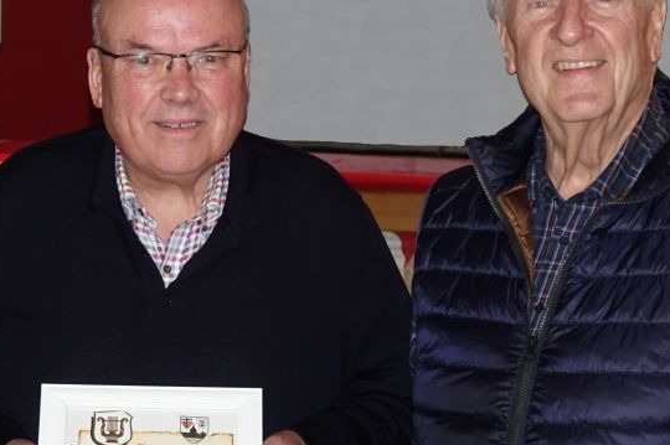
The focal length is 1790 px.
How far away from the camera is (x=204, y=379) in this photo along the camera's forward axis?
2.43m

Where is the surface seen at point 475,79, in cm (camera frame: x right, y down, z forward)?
(45, -46, 594)

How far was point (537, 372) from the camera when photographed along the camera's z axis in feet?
7.32

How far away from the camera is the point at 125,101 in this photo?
2.44 meters

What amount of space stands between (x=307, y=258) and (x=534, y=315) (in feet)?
1.35

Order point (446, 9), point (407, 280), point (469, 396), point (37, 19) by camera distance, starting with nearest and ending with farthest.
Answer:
point (469, 396) → point (407, 280) → point (446, 9) → point (37, 19)

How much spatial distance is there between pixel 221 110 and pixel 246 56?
0.39 feet

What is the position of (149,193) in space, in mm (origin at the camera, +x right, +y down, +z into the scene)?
(-262, -41, 2527)

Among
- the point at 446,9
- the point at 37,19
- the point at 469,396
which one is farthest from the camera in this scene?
the point at 37,19

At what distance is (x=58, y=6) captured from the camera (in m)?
7.35

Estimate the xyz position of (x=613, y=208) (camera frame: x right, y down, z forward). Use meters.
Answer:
(0.34, -0.02, 2.26)

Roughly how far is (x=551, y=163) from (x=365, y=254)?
0.35 metres

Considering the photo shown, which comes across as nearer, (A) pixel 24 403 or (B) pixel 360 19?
(A) pixel 24 403

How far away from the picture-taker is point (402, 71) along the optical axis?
601cm

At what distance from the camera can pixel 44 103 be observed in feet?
24.2

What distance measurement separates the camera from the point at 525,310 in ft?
7.44

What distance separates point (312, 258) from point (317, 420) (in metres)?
0.23

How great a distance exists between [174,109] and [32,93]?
5.10m

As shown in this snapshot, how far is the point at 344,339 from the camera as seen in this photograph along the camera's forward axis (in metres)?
2.56

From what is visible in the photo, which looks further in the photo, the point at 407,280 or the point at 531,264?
the point at 407,280

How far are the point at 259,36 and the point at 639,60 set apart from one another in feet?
12.9

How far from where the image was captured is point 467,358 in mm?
2292

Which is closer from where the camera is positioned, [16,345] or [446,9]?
[16,345]
